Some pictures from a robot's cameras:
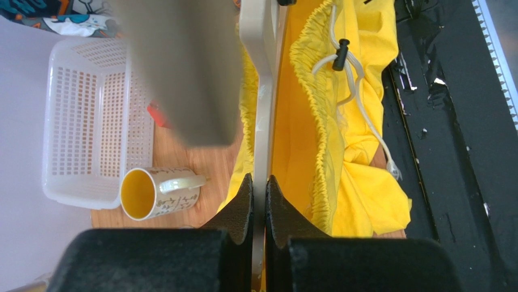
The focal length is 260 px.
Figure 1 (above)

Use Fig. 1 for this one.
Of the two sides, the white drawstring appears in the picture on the right.
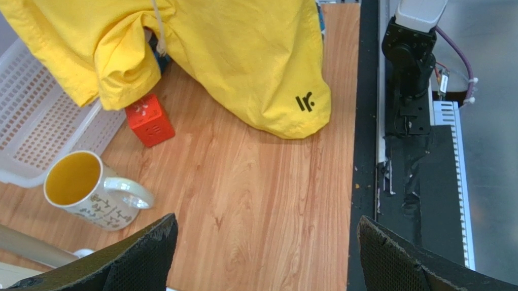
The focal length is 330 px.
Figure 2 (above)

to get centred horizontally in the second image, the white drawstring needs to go right.
